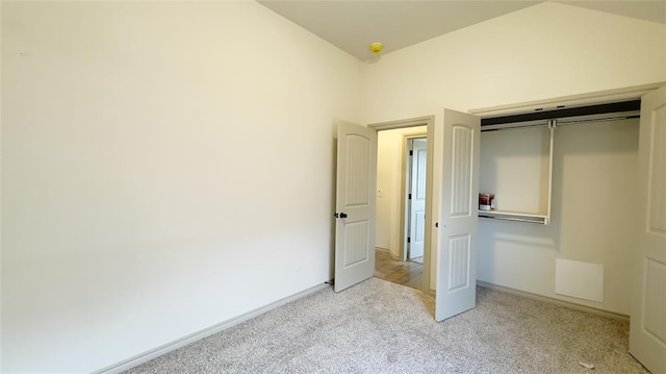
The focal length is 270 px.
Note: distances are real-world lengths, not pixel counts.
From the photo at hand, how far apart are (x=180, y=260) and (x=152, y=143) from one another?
0.92 metres

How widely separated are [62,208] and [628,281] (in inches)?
181

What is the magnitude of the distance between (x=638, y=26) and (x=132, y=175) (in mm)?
4021

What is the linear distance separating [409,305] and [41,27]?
356cm

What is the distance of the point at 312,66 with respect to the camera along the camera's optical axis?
3156 mm

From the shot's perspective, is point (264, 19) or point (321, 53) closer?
point (264, 19)

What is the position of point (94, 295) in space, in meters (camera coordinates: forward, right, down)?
(1.73, -1.53, 0.69)

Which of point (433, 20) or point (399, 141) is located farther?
point (399, 141)

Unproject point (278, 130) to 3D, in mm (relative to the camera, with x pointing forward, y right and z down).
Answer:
(2789, -566, -582)

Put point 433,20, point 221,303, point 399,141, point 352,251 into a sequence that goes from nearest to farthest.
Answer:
point 221,303, point 433,20, point 352,251, point 399,141

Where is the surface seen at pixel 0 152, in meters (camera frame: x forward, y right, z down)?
(1.44, -1.77, -0.18)

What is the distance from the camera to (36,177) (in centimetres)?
154

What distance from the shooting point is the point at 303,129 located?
10.0 feet

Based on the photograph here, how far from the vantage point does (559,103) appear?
247cm

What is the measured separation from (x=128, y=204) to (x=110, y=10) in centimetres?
126

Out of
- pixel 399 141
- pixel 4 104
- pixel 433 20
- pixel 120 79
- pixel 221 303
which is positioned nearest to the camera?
pixel 4 104

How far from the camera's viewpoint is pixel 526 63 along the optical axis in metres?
2.63

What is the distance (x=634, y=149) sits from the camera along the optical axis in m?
2.54

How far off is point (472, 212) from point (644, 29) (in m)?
1.93

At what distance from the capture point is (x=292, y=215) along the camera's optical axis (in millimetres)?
2982

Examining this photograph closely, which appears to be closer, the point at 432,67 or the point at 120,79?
the point at 120,79

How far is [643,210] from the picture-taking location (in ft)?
6.47

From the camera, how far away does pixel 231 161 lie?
241cm
